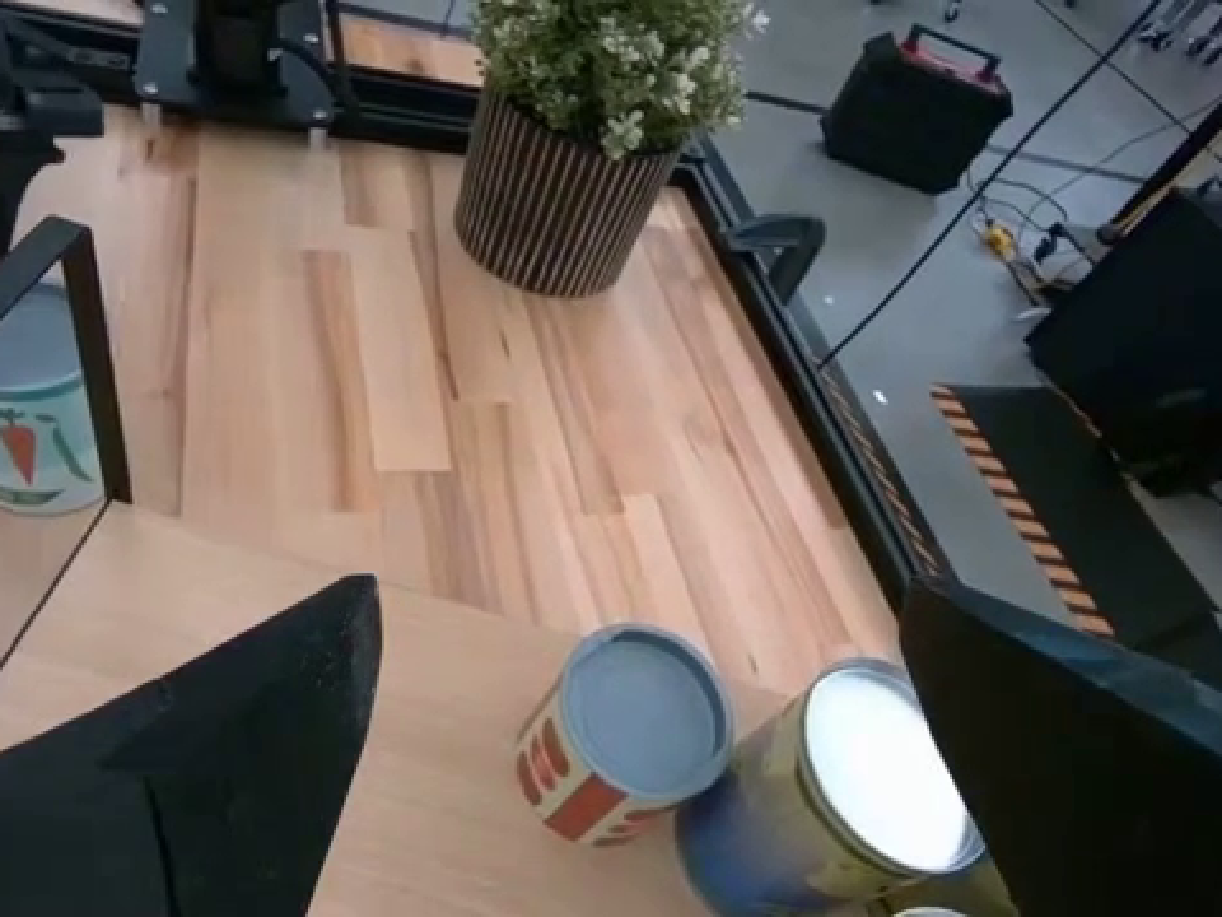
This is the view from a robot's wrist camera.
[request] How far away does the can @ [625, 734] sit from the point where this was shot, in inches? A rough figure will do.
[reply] 11 inches
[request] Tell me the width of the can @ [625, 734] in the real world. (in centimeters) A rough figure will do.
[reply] 6 centimeters
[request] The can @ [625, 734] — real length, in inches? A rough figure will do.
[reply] 3 inches
